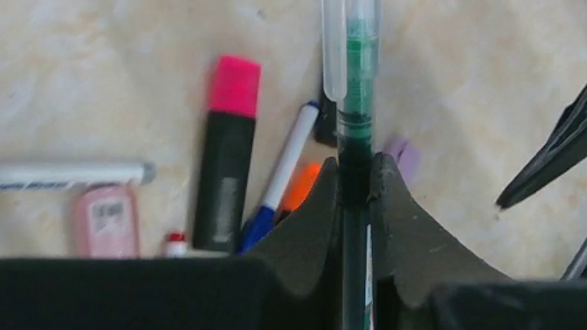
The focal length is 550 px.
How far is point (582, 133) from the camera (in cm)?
20.4
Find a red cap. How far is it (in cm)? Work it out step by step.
Location: (234, 91)
Edge pixels: (231, 114), (240, 57)
Size in the image = sqrt((240 - 231)^2 + (114 - 57)^2) = 58 px
True size ≈ 3.2 cm
Distance from the camera = focal length * true size / size in the image = 550 * 3.2 / 58 = 30.3 cm
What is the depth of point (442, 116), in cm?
41.5
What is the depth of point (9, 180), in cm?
23.6
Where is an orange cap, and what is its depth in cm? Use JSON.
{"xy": [302, 185], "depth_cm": 12.0}
